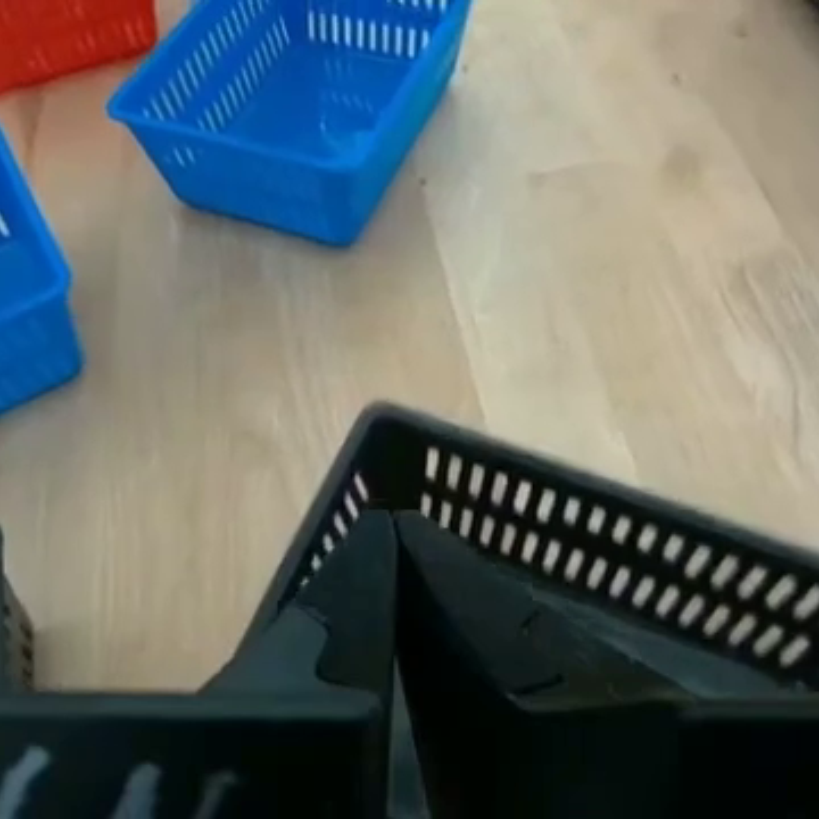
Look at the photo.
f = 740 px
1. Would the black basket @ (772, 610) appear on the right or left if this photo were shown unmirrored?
right
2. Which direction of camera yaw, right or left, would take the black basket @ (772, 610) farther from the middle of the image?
left
